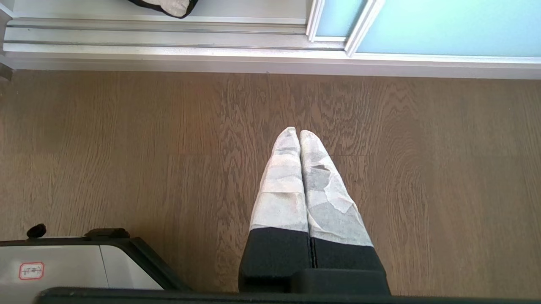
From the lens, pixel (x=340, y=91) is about 72.6 cm away.
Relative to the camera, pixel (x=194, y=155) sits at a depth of 68.7 cm.
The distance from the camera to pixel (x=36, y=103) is 69.9 cm.
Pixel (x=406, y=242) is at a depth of 65.8 cm.
